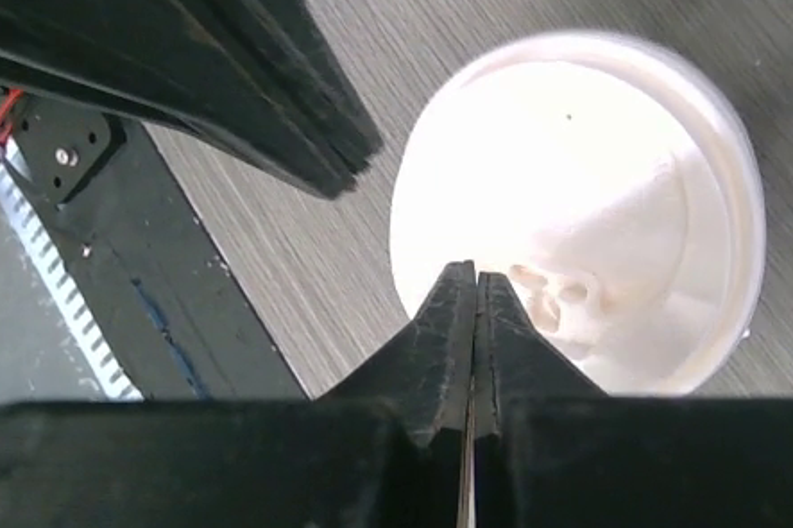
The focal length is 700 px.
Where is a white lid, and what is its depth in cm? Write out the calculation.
Position in the image: (579, 163)
Endpoints: (412, 133), (761, 267)
Apparent size = sqrt((761 - 412)^2 + (267 - 133)^2) = 374 px
Real size: about 8.1 cm
Distance from the camera = focal length * real size / apparent size = 700 * 8.1 / 374 = 15.2 cm
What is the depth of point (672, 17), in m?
0.251
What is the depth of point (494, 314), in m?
0.112
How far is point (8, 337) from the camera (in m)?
0.435
